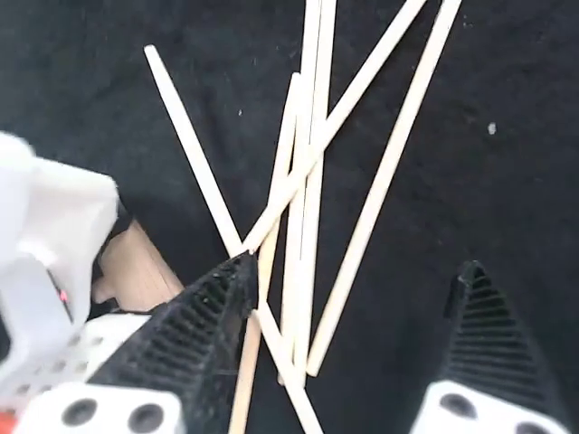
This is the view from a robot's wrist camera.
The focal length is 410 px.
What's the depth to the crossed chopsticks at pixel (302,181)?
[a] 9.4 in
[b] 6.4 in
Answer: b
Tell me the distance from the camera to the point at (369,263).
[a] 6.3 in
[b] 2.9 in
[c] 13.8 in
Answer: a
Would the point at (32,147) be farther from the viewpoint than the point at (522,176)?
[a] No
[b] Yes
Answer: b
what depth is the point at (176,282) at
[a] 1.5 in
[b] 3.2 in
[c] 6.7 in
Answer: c
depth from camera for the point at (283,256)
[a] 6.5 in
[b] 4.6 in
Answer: a
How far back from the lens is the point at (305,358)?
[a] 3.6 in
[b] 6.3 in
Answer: b
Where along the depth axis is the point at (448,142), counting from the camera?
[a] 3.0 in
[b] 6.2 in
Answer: b
